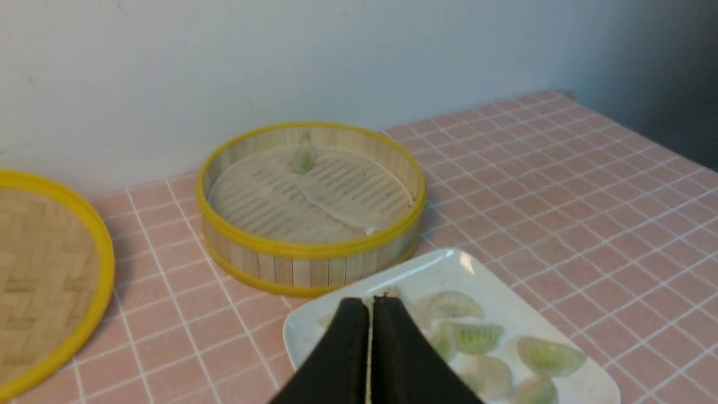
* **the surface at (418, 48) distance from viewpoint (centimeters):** 77
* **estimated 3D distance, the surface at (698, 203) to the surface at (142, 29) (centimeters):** 78
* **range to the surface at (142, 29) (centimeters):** 54
